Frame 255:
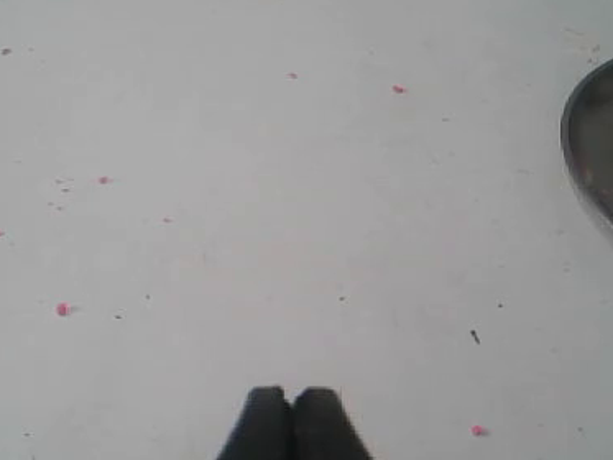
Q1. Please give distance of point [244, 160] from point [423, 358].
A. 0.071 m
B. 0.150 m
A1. B

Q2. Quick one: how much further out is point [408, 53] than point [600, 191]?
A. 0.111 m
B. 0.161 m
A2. A

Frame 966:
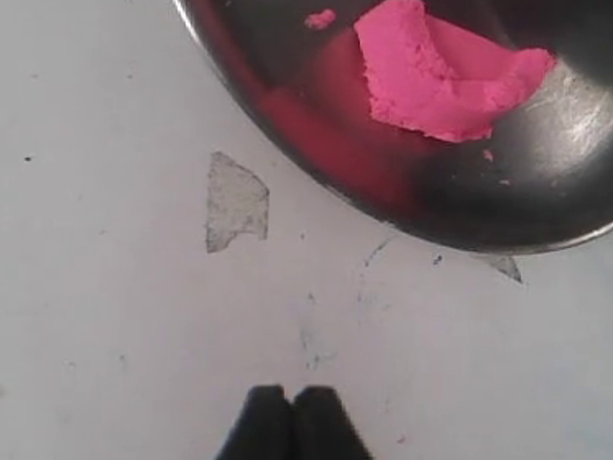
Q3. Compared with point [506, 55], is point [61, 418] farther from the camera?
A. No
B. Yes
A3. A

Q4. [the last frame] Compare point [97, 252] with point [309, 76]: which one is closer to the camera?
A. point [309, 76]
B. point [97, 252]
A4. B

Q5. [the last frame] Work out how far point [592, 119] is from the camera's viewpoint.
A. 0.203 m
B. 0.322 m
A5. B

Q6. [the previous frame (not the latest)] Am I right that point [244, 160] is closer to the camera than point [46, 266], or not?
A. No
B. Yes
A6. A

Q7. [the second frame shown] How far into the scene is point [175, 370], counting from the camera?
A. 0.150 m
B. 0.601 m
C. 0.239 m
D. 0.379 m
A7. C

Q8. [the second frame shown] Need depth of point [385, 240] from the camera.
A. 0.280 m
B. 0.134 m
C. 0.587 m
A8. A

